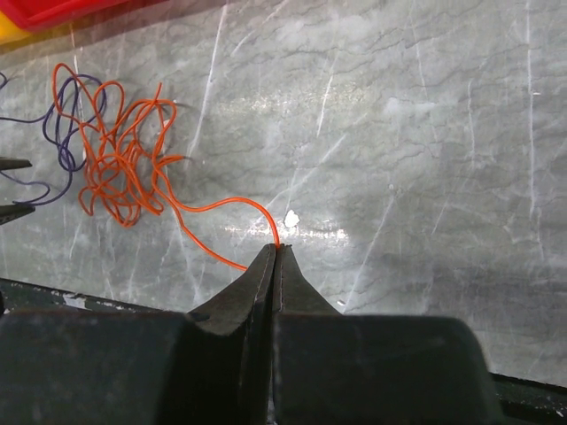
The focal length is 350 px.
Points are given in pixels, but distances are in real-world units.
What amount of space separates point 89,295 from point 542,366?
317 millimetres

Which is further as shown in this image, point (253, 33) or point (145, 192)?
point (145, 192)

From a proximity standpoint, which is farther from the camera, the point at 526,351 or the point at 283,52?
the point at 283,52

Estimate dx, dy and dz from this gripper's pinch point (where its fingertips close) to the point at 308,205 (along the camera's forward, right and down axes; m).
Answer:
(0.045, 0.015, -0.021)

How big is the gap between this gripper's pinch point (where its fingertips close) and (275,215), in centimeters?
5.8

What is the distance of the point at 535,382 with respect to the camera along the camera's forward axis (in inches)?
6.30

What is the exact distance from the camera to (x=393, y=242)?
17.8cm

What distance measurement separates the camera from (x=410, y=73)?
16.3 centimetres

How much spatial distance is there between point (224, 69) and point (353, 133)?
88 mm

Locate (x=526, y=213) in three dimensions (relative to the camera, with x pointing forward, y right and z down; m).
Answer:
(0.152, 0.104, 0.001)

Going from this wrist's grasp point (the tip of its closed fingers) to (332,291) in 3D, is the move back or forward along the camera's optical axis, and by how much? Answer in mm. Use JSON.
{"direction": "forward", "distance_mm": 47}

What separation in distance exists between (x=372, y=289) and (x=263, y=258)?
86mm

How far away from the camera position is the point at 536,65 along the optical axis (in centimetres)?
14.2

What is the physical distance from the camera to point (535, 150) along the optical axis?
0.482 ft

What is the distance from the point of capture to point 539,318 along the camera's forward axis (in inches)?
6.13

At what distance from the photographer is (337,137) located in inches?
7.17

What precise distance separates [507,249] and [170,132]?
20.4cm

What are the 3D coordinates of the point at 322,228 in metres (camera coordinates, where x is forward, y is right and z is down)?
(0.193, 0.018, 0.010)

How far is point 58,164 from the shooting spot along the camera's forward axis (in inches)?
11.14

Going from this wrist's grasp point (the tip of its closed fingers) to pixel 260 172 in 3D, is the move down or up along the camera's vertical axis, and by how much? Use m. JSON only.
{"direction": "up", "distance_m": 0.041}

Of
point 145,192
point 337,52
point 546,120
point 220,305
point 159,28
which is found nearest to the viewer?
point 220,305

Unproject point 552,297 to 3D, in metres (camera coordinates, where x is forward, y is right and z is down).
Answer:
(0.152, 0.116, 0.039)

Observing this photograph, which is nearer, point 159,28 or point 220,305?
point 220,305

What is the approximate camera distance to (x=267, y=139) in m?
0.199

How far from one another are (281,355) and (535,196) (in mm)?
161

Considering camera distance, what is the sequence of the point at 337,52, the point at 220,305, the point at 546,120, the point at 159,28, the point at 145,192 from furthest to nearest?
the point at 145,192 > the point at 159,28 > the point at 337,52 > the point at 546,120 > the point at 220,305

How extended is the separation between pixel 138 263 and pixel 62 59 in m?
0.166
